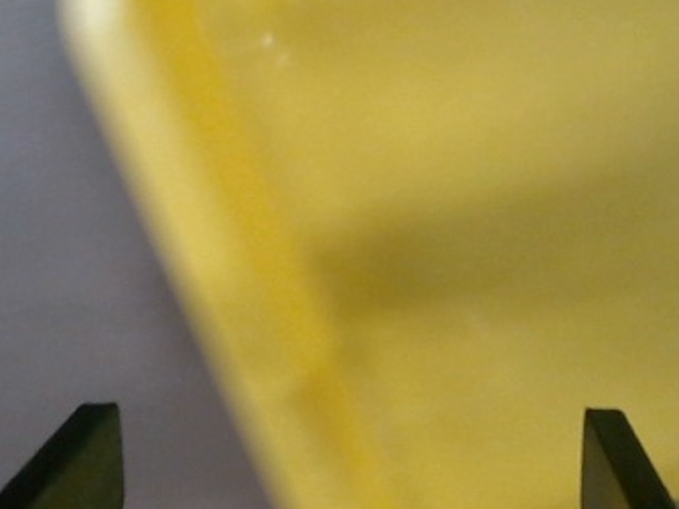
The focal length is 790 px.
Ignoring sideways offset, the yellow tray located at (225, 301) is ahead of the fingertips along the gripper's pointing direction by 3.4 cm.
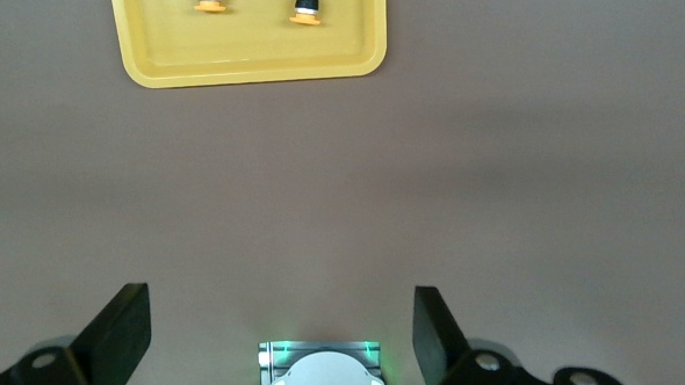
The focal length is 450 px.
Ignoring sideways offset, the yellow tray located at (256, 74) is ahead of the fingertips along the gripper's pointing direction by 43.1 cm.
